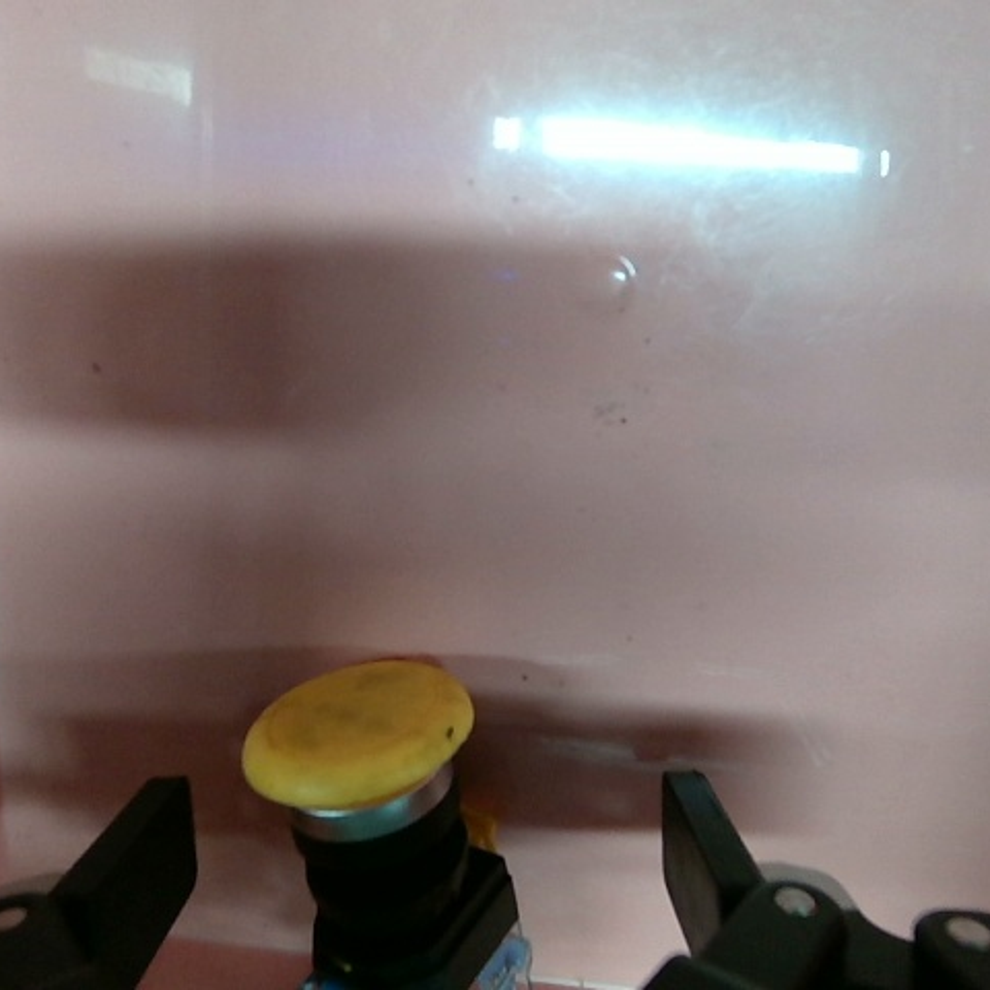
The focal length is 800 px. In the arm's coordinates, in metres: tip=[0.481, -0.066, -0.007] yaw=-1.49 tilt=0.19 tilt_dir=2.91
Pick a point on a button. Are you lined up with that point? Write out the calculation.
Button: at (366, 807)
Where the gripper would land: (428, 788)
Offset right in the picture ~ -0.005 m
Offset up in the picture ~ 0.023 m (as if seen from straight overhead; perspective puts the point's pixel below the landing spot)
Picture right, in the arm's axes = (cos(yaw), sin(yaw)) = (cos(-1.49), sin(-1.49)) = (0.081, -0.997)
Picture up, in the arm's axes = (-sin(yaw), cos(yaw)) = (0.997, 0.081)
Move = offset right * picture right + offset up * picture up = -0.005 * (0.081, -0.997) + 0.023 * (0.997, 0.081) = (0.023, 0.007) m
New position = tip + move = (0.481, -0.066) + (0.023, 0.007) = (0.504, -0.059) m
Length of the move = sqrt(0.023**2 + 0.007**2) = 0.024 m
Lined up (within 0.02 m)? 0.024 >= 0.02, so no
